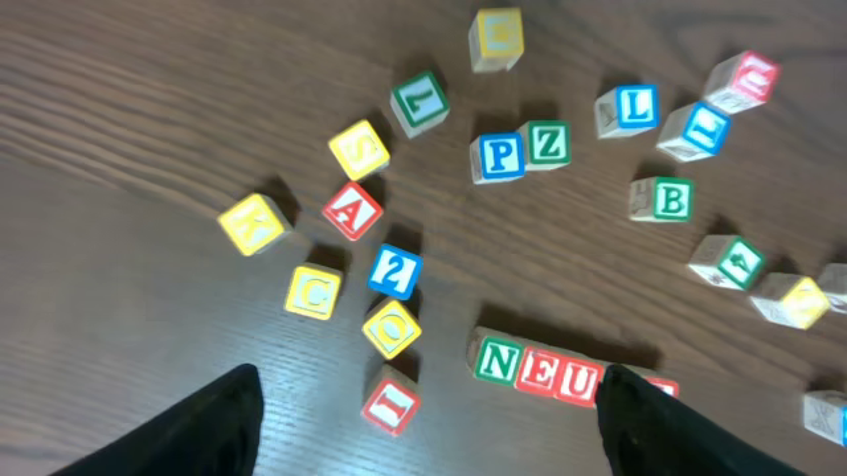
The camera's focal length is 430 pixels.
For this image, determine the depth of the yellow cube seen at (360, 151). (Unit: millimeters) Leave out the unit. 280
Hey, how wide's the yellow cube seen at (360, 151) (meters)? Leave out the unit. 0.030
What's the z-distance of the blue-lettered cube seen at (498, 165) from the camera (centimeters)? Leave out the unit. 29.0
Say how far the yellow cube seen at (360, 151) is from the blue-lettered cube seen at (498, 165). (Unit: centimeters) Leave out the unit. 9.2
